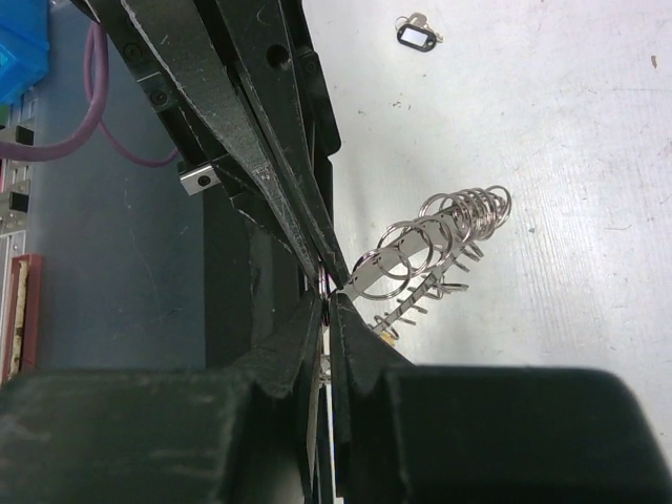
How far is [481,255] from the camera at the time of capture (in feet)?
1.29

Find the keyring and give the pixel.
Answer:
[441,236]

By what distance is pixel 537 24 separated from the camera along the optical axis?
41.7 centimetres

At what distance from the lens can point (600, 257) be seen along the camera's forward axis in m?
0.36

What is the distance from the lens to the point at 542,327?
1.214 ft

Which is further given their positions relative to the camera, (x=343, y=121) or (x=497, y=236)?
(x=343, y=121)

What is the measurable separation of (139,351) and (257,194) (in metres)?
0.46

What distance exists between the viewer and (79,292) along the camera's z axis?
61.3 cm

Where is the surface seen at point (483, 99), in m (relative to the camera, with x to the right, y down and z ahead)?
(0.155, -0.157, 0.426)

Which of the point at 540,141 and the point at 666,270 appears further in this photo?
the point at 540,141

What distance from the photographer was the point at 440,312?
1.334 ft

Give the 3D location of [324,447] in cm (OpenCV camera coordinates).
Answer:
(-0.9, 20.6, 43.1)

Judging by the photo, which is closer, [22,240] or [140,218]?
[140,218]

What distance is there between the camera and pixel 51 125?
0.71 meters

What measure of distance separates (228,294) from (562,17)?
46.9 centimetres

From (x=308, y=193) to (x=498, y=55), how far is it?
0.38m

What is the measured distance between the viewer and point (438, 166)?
1.419 ft

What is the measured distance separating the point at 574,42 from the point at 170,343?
565 millimetres
